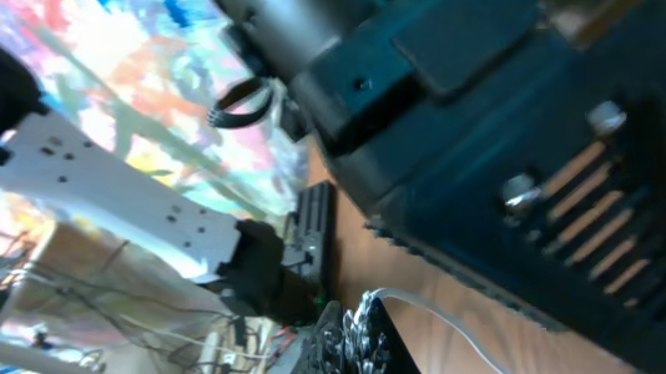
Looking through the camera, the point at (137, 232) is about 0.349 meters away.
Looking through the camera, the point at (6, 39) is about 0.897 meters away.
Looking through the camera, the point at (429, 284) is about 0.440 meters away.
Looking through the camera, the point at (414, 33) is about 0.070 meters away.
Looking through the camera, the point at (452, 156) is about 0.066 meters away.
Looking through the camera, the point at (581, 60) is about 0.064 meters away.
